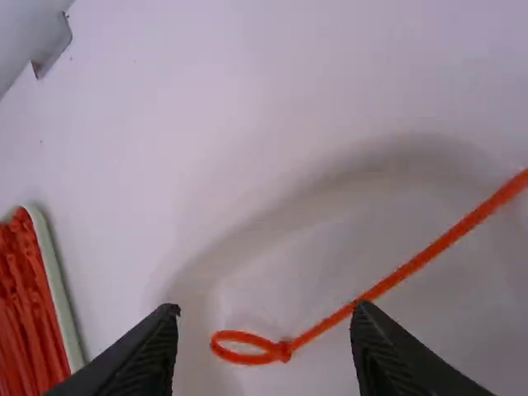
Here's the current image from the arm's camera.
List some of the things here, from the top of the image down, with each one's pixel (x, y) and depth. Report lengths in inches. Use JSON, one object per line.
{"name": "grey metal bracket", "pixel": [43, 58], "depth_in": 12.5}
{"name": "white tray", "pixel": [71, 344], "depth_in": 10.3}
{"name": "orange rope", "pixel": [282, 351], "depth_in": 7.1}

